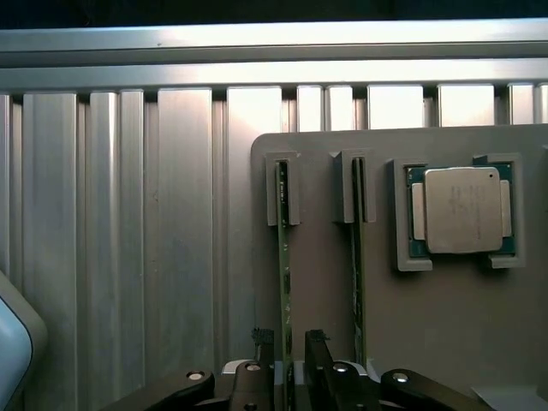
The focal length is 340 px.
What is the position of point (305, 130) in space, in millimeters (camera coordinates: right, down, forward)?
(18, -45, 192)

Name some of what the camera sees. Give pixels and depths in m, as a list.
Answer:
- ram (284, 258): 0.168 m

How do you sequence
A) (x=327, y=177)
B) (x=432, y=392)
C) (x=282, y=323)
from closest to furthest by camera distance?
(x=432, y=392) → (x=282, y=323) → (x=327, y=177)

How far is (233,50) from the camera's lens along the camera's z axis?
19.5cm

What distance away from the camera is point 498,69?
0.623ft

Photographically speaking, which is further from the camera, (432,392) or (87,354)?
(87,354)

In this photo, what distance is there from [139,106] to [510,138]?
0.688ft

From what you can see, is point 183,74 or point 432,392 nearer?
point 432,392

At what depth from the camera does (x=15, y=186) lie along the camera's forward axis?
19.6 centimetres

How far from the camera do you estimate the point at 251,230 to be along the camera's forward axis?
190mm

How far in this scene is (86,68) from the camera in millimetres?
196

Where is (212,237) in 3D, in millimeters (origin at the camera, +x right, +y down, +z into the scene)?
(-34, 16, 192)

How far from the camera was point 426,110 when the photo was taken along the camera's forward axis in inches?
7.57

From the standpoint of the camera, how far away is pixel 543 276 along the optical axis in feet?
0.587

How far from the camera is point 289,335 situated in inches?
6.84

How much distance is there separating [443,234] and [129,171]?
17.4cm

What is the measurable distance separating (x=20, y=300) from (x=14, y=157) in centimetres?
8.4

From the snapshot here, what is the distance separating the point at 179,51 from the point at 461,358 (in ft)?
0.761
